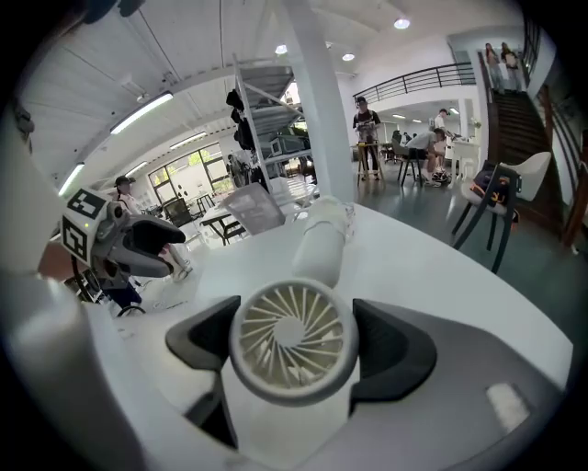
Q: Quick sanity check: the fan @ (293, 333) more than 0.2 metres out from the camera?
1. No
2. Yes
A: 1. No
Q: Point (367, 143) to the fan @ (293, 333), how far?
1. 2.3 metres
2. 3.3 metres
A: 1. 2.3 metres
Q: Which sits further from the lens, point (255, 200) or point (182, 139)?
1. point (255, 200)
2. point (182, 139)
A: 2. point (182, 139)
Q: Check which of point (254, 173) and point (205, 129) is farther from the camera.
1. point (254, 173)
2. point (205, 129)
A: 2. point (205, 129)
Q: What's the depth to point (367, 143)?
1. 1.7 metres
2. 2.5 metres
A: 1. 1.7 metres
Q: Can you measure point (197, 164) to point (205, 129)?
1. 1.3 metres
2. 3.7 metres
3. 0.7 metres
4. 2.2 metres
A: 1. 1.3 metres
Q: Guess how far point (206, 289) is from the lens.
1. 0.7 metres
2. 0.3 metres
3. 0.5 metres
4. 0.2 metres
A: 2. 0.3 metres
